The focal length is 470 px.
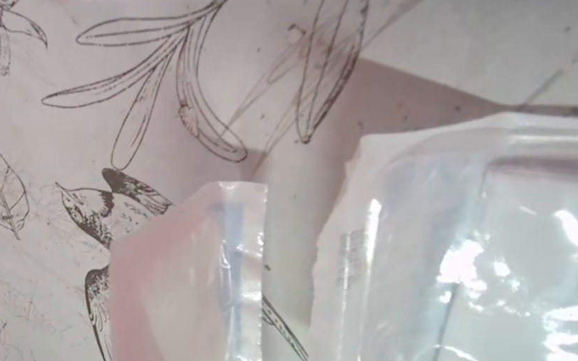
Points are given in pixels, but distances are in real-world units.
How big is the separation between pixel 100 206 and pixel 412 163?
0.364 ft

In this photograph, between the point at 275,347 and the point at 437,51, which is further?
the point at 275,347

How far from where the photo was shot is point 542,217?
14.5 centimetres

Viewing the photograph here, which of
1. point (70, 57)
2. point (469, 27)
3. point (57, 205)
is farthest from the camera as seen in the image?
point (57, 205)

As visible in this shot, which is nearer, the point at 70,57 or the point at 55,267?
the point at 70,57

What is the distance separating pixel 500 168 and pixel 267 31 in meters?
0.068

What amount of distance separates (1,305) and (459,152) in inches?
8.40

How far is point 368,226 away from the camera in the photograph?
0.497 feet

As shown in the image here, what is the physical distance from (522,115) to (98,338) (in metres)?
0.177

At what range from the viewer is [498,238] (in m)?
0.149

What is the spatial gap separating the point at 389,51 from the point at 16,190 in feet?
0.499

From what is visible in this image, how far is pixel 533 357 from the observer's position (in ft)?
0.523

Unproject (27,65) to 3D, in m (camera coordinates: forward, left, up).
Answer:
(0.162, 0.098, 0.042)

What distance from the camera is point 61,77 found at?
16.1 centimetres

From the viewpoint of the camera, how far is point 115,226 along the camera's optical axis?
181 millimetres

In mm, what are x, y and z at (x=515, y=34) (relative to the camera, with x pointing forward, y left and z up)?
(136, -49, 31)

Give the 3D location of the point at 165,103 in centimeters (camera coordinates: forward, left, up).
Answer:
(15.7, 4.2, 2.5)

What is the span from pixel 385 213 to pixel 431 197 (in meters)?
0.012

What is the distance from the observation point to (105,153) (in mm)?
169

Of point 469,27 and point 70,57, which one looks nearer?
point 469,27

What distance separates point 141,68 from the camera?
0.505 feet

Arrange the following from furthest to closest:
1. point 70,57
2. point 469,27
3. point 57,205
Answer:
point 57,205
point 70,57
point 469,27

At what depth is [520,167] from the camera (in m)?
0.142
